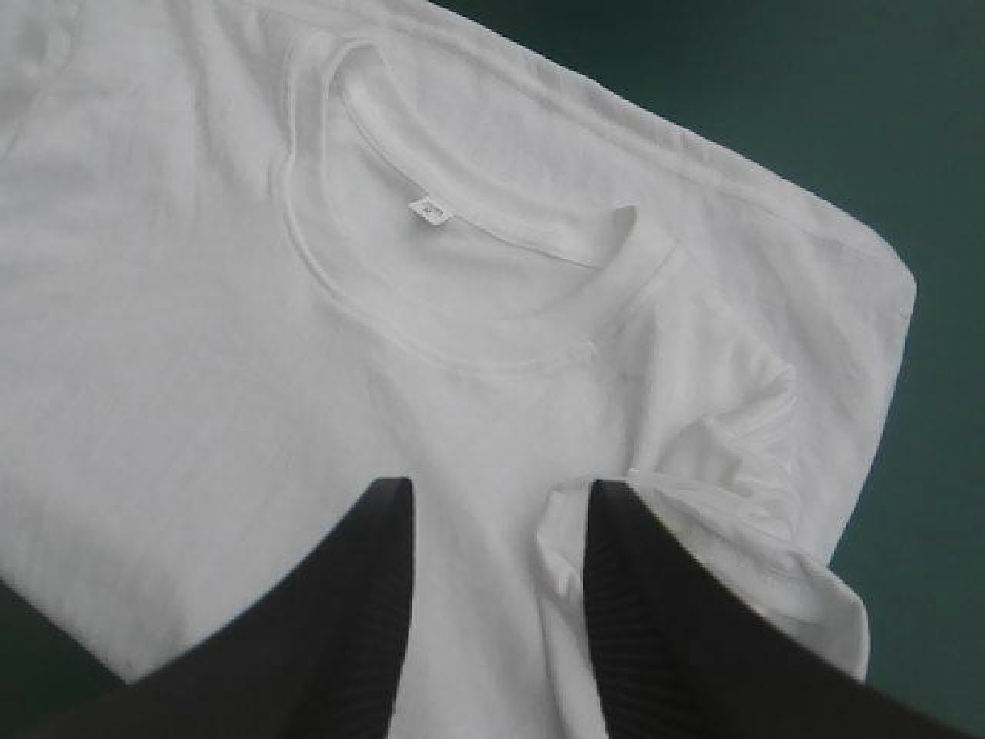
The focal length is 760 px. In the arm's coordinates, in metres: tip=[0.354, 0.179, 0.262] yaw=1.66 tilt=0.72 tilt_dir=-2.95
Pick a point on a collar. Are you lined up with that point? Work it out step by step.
Collar: at (480, 342)
Spot straight below the gripper: (530, 581)
Gap right in the image ≈ -0.021 m
Gap up in the image ≈ 0.094 m
Image right, in the arm's axes = (cos(yaw), sin(yaw)) = (cos(1.66), sin(1.66)) = (-0.089, 0.996)
Image up, in the arm's axes = (-sin(yaw), cos(yaw)) = (-0.996, -0.089)
Move = gap right × image right + gap up × image up = -0.021 × (-0.089, 0.996) + 0.094 × (-0.996, -0.089) = (-0.092, -0.029) m
Goal = tip + move = (0.354, 0.179) + (-0.092, -0.029) = (0.262, 0.150) m
Length of the move = √((-0.092)² + (-0.029)²) = 0.096 m
Lined up (within 0.02 m)? 0.096 ≥ 0.02, so no
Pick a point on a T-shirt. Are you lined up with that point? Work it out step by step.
T-shirt: at (307, 307)
Spot straight below the gripper: (530, 581)
Gap right in the image ≈ -0.095 m
Gap up in the image ≈ 0.110 m
Image right, in the arm's axes = (cos(yaw), sin(yaw)) = (cos(1.66), sin(1.66)) = (-0.089, 0.996)
Image up, in the arm's axes = (-sin(yaw), cos(yaw)) = (-0.996, -0.089)
Move = gap right × image right + gap up × image up = -0.095 × (-0.089, 0.996) + 0.110 × (-0.996, -0.089) = (-0.101, -0.104) m
Goal = tip + move = (0.354, 0.179) + (-0.101, -0.104) = (0.253, 0.075) m
Length of the move = √((-0.101)² + (-0.104)²) = 0.145 m
Lined up (within 0.02 m)? 0.145 ≥ 0.02, so no
